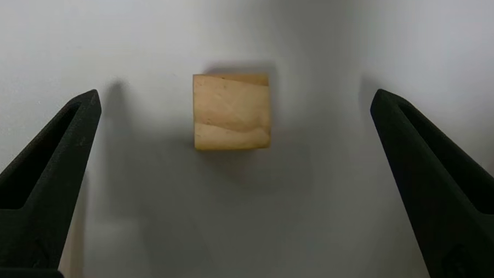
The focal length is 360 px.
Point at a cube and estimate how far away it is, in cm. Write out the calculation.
Position in the image: (232, 112)
Edge pixels: (193, 112), (271, 110)
Apparent size = sqrt((271 - 193)**2 + (112 - 110)**2) = 78 px
True size ~ 2.8 cm
Distance from the camera = focal length * true size / apparent size = 360 * 2.8 / 78 = 12.9 cm
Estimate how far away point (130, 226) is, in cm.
14.3
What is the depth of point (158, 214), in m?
0.146
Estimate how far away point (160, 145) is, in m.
0.149
